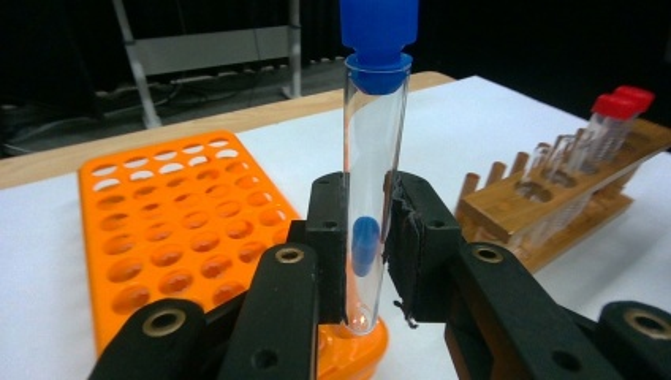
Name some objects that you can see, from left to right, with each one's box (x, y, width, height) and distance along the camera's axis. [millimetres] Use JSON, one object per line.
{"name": "orange plastic rack", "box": [79, 131, 307, 247], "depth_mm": 230}
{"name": "blue stopper", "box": [340, 0, 78, 95], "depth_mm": 66}
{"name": "blue stopper", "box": [351, 217, 29, 60], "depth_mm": 95}
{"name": "wooden test tube rack", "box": [456, 120, 215, 152], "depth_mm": 193}

